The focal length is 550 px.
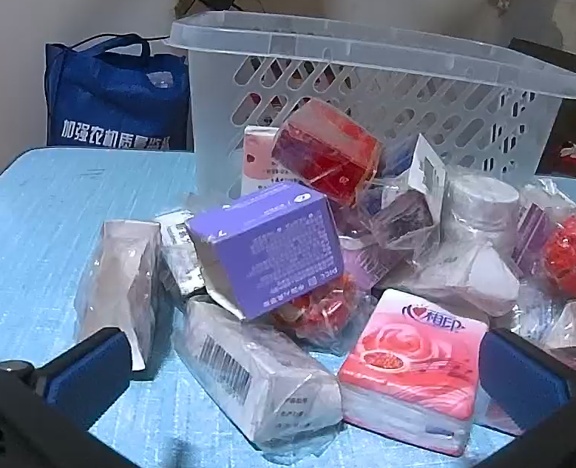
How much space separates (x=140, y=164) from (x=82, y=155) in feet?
0.196

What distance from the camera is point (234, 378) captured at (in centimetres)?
20.8

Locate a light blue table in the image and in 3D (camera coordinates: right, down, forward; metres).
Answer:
[8,260], at (-0.167, 0.018, 0.302)

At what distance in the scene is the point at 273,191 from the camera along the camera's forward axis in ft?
0.806

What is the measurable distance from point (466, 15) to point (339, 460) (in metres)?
1.299

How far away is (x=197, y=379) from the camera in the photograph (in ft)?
0.757

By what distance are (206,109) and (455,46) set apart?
0.267 m

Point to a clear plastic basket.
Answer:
(378,83)

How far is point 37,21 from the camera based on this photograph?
2.841 feet

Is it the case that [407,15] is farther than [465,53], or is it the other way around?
[407,15]

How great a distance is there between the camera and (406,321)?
0.236 m

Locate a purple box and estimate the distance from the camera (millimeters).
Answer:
[270, 249], 230 millimeters

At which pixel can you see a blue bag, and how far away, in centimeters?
(115, 105), 87.0 centimeters

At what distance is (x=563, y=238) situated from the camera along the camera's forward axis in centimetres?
24.6

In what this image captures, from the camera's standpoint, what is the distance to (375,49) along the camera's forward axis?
1.020 feet

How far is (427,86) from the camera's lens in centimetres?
32.2

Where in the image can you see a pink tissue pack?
[411, 367]

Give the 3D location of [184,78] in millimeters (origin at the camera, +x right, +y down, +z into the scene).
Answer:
(-185, -275, 945)

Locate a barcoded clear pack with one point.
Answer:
(256, 375)

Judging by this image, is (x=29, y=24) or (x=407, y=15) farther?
(x=407, y=15)

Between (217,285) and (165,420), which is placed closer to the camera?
(165,420)

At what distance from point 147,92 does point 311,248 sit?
0.729 m

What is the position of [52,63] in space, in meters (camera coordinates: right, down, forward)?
(-0.413, -0.291, 0.871)
